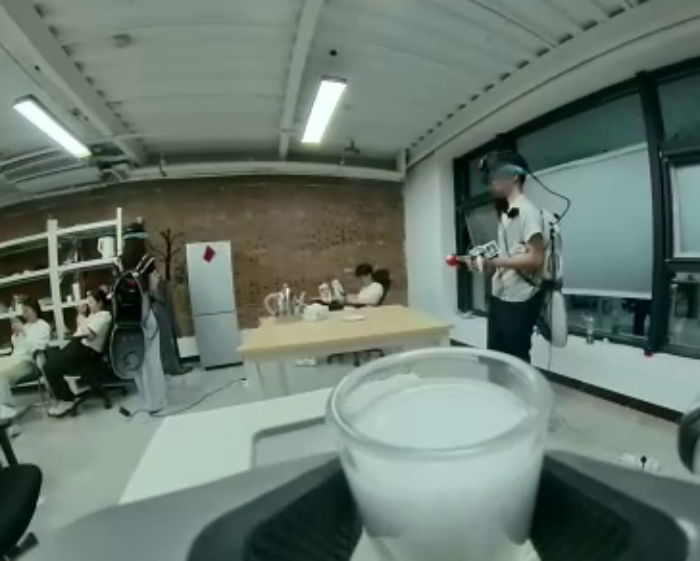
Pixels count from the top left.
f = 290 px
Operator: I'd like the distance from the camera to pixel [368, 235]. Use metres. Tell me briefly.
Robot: The camera sees pixel [368, 235] at a depth of 4.03m.
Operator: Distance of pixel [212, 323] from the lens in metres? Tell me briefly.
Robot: The estimated depth of pixel [212, 323] from the camera is 3.17m.
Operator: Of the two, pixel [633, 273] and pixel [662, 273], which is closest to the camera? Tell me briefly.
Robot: Of pixel [662, 273] and pixel [633, 273], the one nearer the lens is pixel [662, 273].
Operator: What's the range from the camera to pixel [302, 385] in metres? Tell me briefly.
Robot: From the lens, pixel [302, 385] is about 2.49m away.
